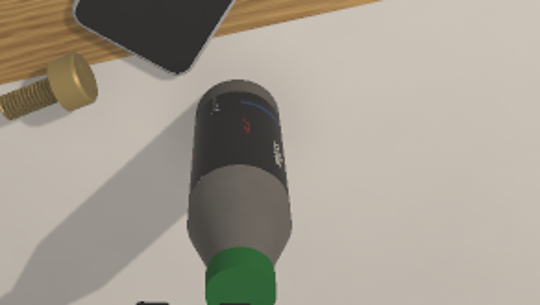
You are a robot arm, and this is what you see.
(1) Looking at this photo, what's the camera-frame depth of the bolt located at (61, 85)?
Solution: About 0.407 m from the camera.
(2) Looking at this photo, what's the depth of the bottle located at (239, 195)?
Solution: About 0.347 m from the camera.
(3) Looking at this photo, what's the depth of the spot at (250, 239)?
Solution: About 0.334 m from the camera.
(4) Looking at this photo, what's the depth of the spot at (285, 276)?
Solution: About 0.520 m from the camera.
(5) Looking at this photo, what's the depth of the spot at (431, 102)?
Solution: About 0.457 m from the camera.
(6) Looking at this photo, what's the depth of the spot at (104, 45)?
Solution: About 0.428 m from the camera.
